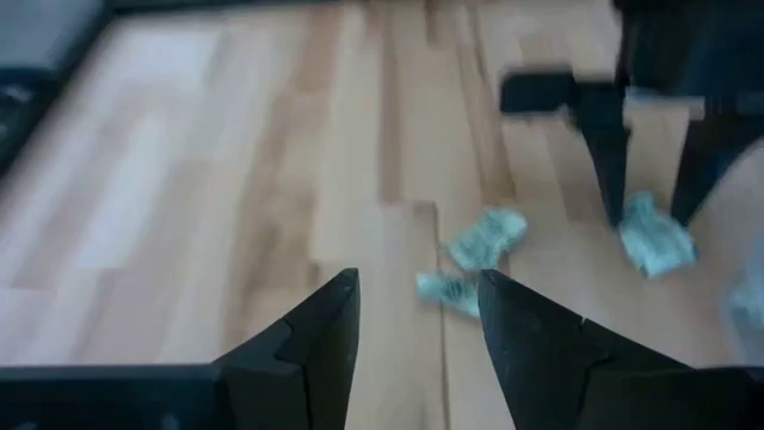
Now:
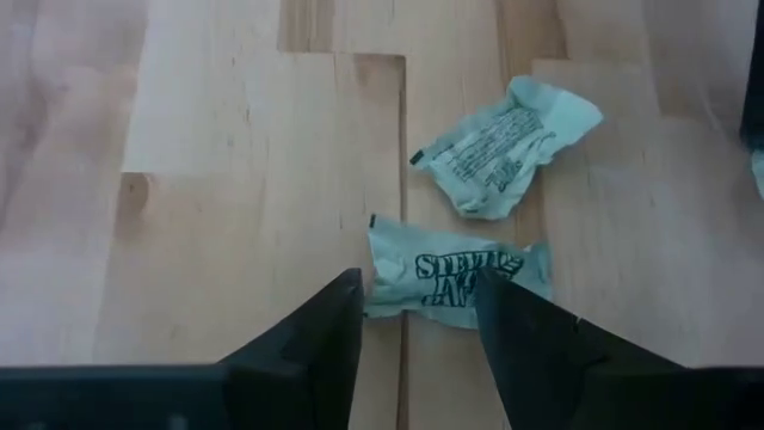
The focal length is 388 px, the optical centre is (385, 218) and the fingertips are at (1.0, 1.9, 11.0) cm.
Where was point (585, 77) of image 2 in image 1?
[528, 207]
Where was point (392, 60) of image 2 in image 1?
[429, 206]
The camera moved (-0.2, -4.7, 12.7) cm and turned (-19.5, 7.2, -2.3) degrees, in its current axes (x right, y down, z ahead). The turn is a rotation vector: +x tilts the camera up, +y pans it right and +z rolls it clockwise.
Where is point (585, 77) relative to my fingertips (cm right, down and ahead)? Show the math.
Same point in image 1: (528, 207)
Lens distortion: small
With the camera's turn undone = (528, 207) rotated by (19.5, -7.2, 2.3) degrees = (485, 76)
Shift in x = 485 - 585 = -100 px
Pixels from centre = 485 - 385 = 100 px
Depth = (focal length * move right - pixels from centre * move ahead) / shift = (388 * (-0.2) - 100 * 12.7) / (-100) = (-77.6 - 1270) / (-100) = -1347.6 / (-100) = 13.5 cm
Right of the camera = (x - centre x) * depth / focal length = (585 - 385) * 13.5 / 388 = 7.0 cm
Down from the camera = (y - centre y) * depth / focal length = (77 - 218) * 13.5 / 388 = -4.9 cm
From the fingertips = (right, down, depth) - fingertips = (7.0, -4.9, 13.5) - (1.0, 1.9, 11.0) = (6.0, -6.8, 2.5) cm
Between the fingers? no
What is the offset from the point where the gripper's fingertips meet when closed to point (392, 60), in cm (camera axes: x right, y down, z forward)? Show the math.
Same point in image 1: (429, 206)
Lens distortion: small
With the camera's turn undone = (429, 206) rotated by (19.5, -7.2, 2.3) degrees = (384, 68)
Shift in x = 384 - 392 = -8 px, too small to triangulate
Depth: about 13.0 cm
Right of the camera = (x - centre x) * depth / focal length = (392 - 385) * 13.0 / 388 = 0.2 cm
Down from the camera = (y - centre y) * depth / focal length = (60 - 218) * 13.0 / 388 = -5.3 cm
From the fingertips = (right, down, depth) - fingertips = (0.2, -5.3, 13.0) - (1.0, 1.9, 11.0) = (-0.8, -7.2, 2.0) cm
Between the fingers? no
